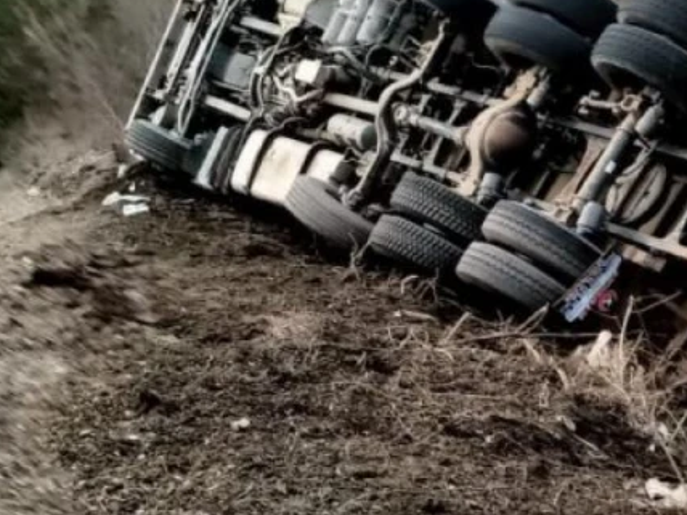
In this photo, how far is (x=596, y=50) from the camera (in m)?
7.29

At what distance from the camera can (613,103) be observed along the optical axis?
25.0 feet

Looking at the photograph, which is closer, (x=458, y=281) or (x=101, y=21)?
(x=458, y=281)

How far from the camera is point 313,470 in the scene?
561cm

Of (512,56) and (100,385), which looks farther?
(512,56)

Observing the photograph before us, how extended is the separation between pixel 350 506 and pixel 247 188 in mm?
5525

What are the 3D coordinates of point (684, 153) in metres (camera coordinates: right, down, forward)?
(1.62, -0.50, 7.12)

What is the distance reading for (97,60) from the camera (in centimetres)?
1577

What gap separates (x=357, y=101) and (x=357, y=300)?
194cm

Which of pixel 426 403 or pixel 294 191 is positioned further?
pixel 294 191

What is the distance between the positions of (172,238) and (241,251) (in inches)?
28.1

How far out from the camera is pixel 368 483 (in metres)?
5.47

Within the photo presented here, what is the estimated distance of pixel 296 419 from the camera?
20.3ft

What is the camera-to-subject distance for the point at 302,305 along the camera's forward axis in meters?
8.14

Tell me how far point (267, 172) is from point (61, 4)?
657 centimetres

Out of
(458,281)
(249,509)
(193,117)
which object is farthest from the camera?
(193,117)

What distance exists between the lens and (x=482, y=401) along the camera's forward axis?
252 inches

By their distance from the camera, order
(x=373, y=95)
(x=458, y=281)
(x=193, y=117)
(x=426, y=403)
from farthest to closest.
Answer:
(x=193, y=117) > (x=373, y=95) > (x=458, y=281) > (x=426, y=403)

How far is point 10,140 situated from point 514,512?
1369 centimetres

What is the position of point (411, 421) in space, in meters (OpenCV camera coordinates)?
(0.28, 0.67, 6.20)

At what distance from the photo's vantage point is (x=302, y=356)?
23.1ft

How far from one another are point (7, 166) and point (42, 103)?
0.90 metres

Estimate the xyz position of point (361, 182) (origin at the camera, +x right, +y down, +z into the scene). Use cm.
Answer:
(11, -44, 893)
